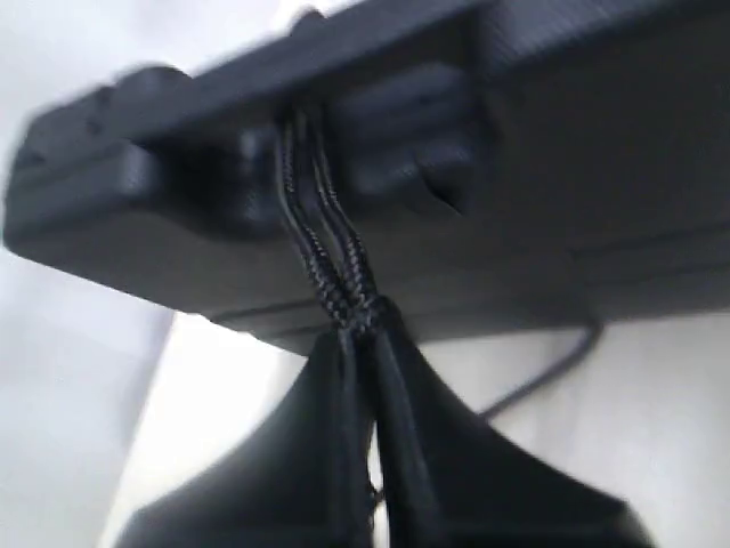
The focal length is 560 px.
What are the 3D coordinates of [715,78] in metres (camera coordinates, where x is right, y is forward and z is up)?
(0.075, 0.121, 0.036)

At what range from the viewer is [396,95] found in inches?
5.98

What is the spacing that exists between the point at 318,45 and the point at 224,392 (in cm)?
30.8

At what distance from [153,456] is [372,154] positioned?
333 mm

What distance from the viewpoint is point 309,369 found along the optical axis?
0.10 metres

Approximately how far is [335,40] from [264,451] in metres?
0.10

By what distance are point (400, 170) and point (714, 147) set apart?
80 millimetres

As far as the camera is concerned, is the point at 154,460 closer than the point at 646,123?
No

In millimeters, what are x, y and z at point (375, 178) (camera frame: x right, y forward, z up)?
(4, 163, 20)

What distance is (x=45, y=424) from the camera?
14.45 inches

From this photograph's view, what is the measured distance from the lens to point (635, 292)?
0.795ft

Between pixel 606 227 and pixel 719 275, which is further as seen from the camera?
pixel 719 275

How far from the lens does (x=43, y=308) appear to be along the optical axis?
366 mm

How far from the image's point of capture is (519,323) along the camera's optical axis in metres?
0.29

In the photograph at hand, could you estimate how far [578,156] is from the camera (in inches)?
5.80

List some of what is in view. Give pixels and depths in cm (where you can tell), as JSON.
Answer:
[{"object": "black cord", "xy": [355, 265]}, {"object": "case", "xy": [456, 171], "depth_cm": 15.4}]

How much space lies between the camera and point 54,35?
0.37 metres

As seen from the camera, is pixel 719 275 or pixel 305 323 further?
pixel 305 323
